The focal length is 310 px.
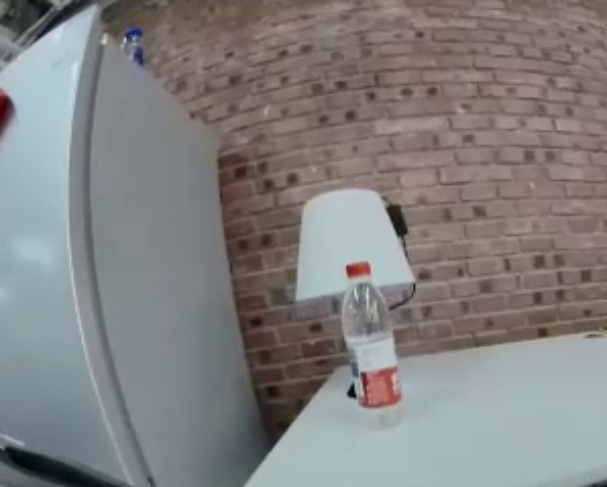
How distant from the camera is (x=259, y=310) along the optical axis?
95.0cm

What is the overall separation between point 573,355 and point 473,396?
30.3 cm

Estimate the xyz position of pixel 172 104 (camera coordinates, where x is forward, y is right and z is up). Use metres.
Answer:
(0.765, -0.315, 0.332)

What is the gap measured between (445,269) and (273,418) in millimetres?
707

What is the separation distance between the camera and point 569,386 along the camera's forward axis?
315mm

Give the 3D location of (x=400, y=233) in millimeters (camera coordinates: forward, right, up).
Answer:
(537, 165, 23)

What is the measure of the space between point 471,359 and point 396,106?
0.773 metres

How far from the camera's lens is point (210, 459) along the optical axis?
55.8 cm

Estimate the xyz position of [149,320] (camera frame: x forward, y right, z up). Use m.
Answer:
(0.543, -0.275, -0.119)

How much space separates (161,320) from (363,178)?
64.6cm

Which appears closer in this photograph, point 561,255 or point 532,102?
point 561,255

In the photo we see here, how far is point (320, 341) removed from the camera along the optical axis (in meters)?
0.889

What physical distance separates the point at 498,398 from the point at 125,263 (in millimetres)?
634

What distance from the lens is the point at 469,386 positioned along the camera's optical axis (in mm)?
424

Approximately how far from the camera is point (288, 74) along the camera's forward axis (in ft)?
3.420

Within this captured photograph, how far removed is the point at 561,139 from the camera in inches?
31.50

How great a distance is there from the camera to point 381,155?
0.927m

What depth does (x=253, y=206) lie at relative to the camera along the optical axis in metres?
0.998

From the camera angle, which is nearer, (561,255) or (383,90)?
(561,255)

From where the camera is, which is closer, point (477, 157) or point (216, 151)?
point (477, 157)

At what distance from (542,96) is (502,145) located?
258mm
